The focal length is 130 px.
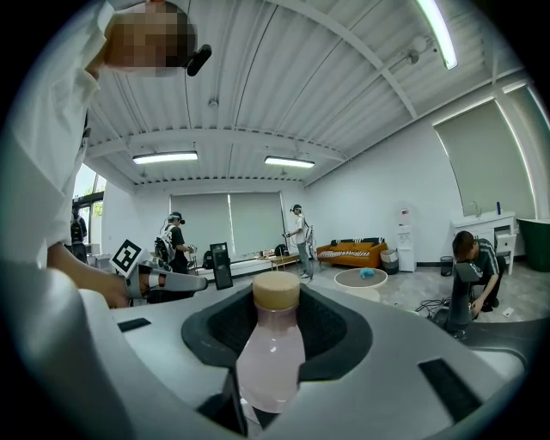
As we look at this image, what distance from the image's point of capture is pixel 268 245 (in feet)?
13.892

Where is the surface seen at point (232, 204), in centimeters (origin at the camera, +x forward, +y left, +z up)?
(389.3, 140.9, 48.5)

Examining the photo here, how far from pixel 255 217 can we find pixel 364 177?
3.311 m

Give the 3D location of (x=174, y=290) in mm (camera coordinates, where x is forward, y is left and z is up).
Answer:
(180, 185, -126)

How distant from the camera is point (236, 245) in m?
3.831

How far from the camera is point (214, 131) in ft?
5.850

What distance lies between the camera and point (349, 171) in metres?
3.143

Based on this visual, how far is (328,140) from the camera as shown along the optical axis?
8.124 feet

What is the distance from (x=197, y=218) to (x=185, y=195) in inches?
31.67

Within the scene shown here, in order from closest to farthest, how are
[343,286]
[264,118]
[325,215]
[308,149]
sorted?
1. [343,286]
2. [264,118]
3. [308,149]
4. [325,215]

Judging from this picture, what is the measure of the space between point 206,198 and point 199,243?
1368 millimetres

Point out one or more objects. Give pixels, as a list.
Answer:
- pink bottle (272, 370)

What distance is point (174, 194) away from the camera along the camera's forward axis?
124.19 inches

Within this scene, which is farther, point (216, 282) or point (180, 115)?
point (216, 282)

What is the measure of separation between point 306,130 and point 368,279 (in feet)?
8.510

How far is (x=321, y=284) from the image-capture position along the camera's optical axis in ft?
7.784

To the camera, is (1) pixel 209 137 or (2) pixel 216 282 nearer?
(1) pixel 209 137

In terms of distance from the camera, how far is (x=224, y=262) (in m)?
2.765
